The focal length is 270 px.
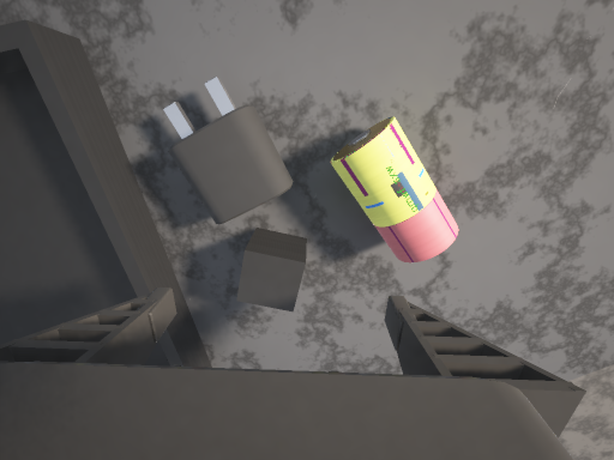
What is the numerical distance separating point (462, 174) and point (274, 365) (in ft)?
0.567

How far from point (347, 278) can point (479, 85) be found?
0.119m

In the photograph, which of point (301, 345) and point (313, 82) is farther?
point (301, 345)

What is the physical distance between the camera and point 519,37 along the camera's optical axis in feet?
0.395

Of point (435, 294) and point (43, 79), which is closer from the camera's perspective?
point (43, 79)

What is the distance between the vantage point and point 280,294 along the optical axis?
137 mm

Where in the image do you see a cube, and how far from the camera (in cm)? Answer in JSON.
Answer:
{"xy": [272, 270], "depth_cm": 13.2}

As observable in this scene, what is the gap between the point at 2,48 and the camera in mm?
103

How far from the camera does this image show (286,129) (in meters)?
0.136

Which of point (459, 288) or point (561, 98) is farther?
point (459, 288)

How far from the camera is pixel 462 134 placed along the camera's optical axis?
13.6 centimetres

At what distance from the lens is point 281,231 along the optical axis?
0.157 m

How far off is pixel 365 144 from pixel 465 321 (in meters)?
0.143

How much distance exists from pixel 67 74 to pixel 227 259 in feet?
0.360

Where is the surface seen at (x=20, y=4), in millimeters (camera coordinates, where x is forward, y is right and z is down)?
(119, -125, -98)

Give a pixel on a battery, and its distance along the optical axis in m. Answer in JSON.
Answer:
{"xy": [396, 192], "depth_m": 0.114}

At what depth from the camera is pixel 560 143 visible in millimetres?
136

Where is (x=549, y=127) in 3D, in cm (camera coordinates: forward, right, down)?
(13.4, 11.9, -5.0)

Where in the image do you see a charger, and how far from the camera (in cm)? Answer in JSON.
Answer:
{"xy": [228, 157], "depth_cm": 11.7}

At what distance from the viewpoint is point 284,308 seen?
14.0 centimetres
